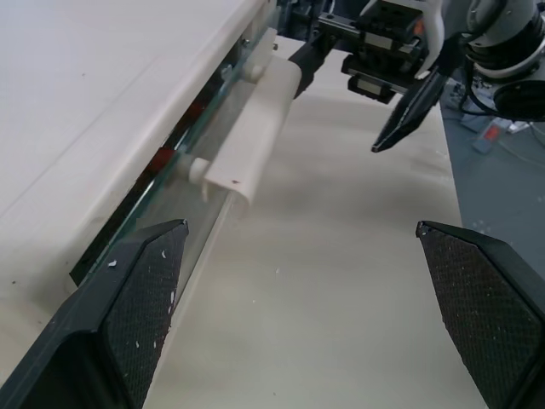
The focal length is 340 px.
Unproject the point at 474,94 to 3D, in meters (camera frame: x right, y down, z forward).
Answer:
(0.222, -0.123, 0.365)

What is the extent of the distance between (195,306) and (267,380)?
0.08m

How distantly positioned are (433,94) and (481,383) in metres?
0.24

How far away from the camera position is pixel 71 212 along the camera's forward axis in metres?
0.10

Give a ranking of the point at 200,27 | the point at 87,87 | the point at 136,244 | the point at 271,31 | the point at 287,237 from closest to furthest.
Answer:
the point at 136,244
the point at 87,87
the point at 200,27
the point at 271,31
the point at 287,237

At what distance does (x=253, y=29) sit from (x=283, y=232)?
0.18m

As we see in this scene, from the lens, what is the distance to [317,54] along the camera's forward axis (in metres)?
0.27

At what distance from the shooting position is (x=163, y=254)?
0.08 meters

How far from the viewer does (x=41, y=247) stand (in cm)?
9.3

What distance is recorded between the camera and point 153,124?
131 millimetres

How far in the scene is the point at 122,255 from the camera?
0.237ft

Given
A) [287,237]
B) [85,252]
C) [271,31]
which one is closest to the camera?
[85,252]

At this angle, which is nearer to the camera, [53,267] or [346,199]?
[53,267]

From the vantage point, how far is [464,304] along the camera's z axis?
7.9cm

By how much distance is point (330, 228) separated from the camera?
0.34 m

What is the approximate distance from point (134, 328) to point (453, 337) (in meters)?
0.07

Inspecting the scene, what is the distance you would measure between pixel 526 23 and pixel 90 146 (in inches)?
13.96

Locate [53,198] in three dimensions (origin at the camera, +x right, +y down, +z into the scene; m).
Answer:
(-0.068, -0.002, 0.104)

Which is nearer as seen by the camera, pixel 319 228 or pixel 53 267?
pixel 53 267

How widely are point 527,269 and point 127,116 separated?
0.440 feet

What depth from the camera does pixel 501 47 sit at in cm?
30.1

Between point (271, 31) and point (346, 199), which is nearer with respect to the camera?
point (271, 31)

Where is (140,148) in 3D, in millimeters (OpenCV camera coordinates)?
(-48, -21, 123)
